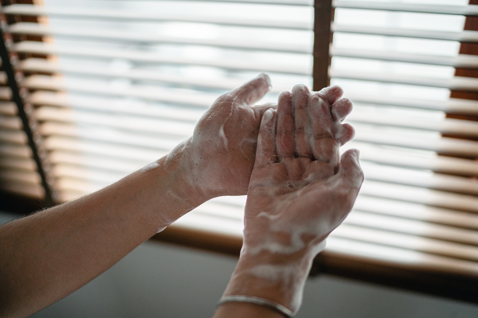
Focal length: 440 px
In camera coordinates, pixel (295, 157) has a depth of 0.472 metres.
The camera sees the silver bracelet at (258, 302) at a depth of 0.369 metres.
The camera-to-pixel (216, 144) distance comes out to 0.484 metres.
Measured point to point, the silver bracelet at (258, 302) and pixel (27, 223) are 0.276 metres apart.
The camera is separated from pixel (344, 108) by 0.451 metres.
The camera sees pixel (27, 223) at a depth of 0.480 metres.
